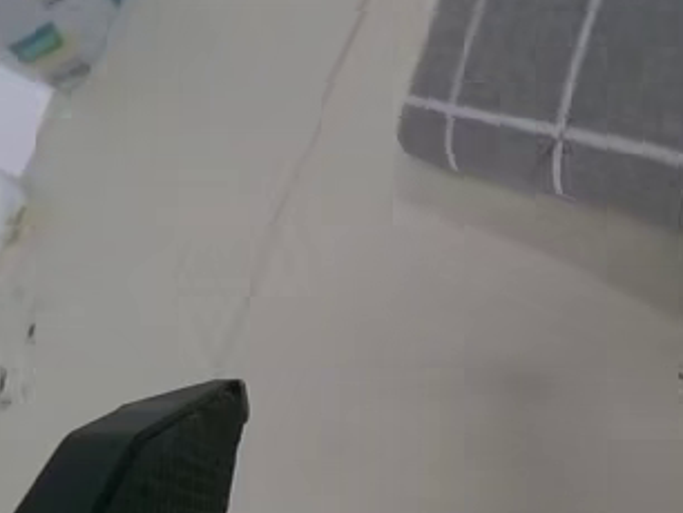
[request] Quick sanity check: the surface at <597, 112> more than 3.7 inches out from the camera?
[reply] Yes
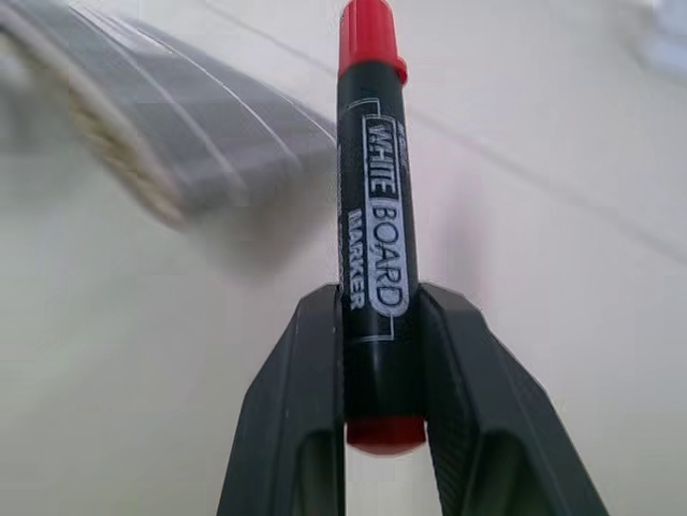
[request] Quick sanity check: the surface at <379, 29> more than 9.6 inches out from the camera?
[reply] No
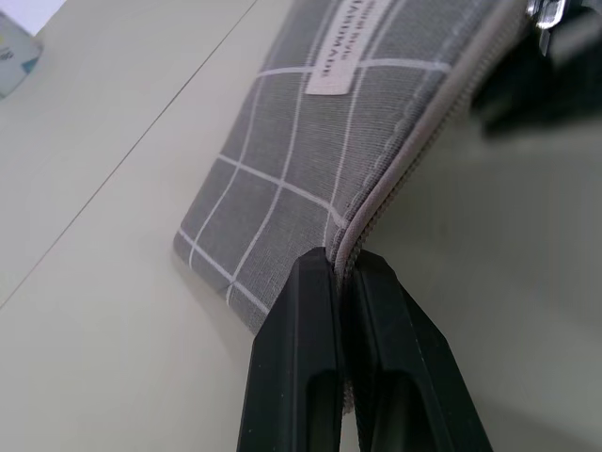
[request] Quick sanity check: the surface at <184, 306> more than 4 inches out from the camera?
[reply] Yes
